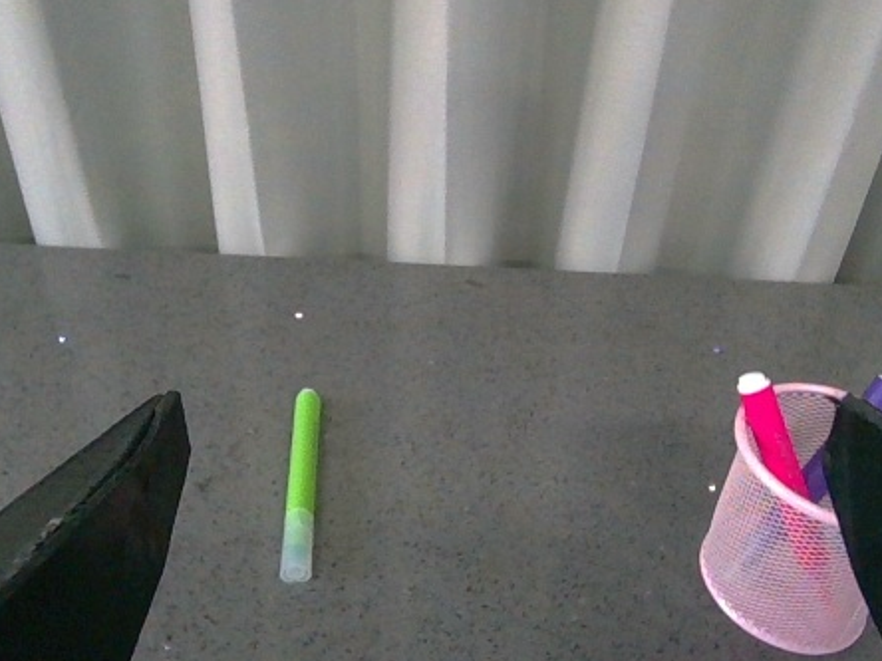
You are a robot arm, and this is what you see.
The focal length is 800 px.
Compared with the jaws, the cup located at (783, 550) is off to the right.
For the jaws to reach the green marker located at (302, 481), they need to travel 7.8 centimetres left, 26.2 centimetres down and 24.8 centimetres forward.
